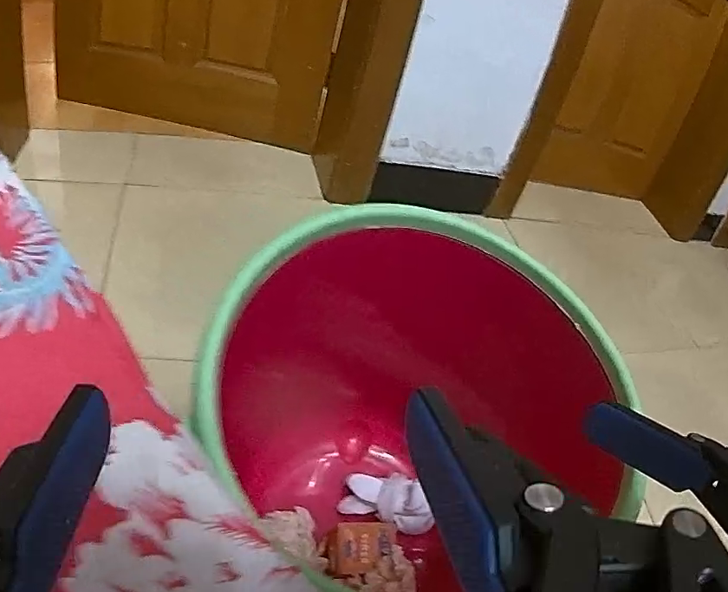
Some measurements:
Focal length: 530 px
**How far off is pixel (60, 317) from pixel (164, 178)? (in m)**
1.083 m

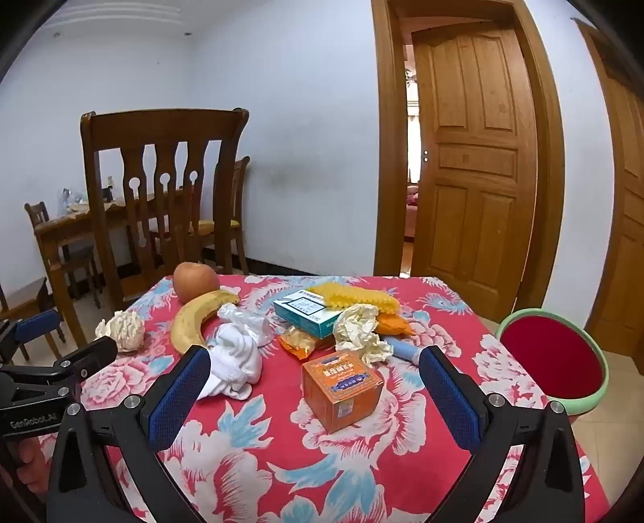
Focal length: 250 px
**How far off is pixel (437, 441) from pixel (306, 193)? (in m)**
1.484 m

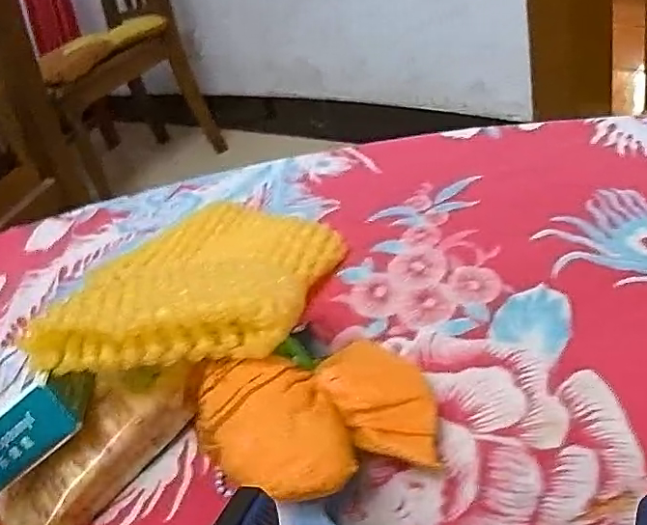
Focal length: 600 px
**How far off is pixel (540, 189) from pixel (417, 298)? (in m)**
0.087 m

